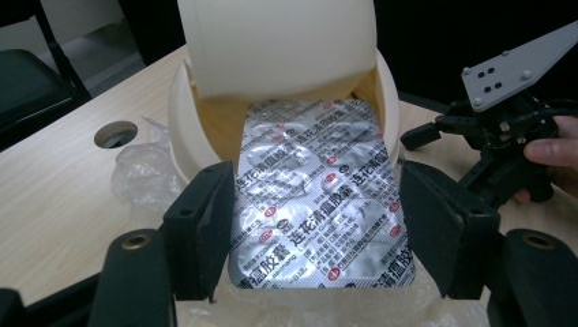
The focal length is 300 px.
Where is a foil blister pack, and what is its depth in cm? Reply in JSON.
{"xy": [319, 235], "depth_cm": 9.0}
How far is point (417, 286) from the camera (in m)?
0.230
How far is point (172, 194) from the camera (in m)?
0.168
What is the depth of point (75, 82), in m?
0.843
